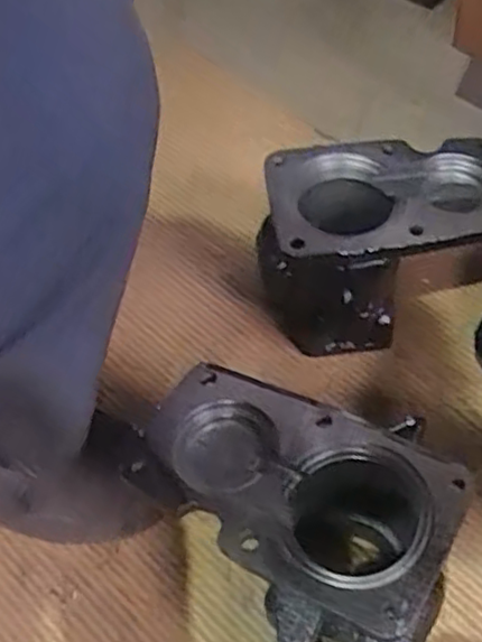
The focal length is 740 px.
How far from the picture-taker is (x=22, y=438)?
46.2 cm

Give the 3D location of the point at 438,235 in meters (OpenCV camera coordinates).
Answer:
(0.138, -0.059, 0.518)

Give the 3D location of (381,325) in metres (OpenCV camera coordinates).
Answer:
(0.115, 0.004, 0.602)

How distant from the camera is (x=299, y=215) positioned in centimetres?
54.1

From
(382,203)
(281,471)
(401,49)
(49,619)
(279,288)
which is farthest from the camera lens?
(401,49)

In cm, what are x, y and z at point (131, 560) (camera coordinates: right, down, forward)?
(-7.8, 17.1, 52.3)

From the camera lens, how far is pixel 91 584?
1.685 feet

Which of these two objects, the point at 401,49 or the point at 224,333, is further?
the point at 401,49

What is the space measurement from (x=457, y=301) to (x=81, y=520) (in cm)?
35.6

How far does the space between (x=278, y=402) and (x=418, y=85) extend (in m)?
0.533

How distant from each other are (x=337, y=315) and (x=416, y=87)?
0.372m

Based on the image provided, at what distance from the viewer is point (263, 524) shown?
1.316 ft

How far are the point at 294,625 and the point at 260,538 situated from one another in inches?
1.99

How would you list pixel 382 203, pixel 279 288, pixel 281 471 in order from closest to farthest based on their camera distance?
1. pixel 281 471
2. pixel 382 203
3. pixel 279 288

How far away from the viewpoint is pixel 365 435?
16.89 inches

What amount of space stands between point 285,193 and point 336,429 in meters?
0.199

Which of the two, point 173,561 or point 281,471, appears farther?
point 173,561

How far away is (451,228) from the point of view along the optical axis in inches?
20.43

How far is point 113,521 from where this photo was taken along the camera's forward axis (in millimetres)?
504

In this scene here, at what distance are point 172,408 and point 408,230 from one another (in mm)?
212

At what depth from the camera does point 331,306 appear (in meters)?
0.599

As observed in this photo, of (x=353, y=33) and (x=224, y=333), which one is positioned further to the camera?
(x=353, y=33)

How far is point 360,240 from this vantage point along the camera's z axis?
20.47 inches
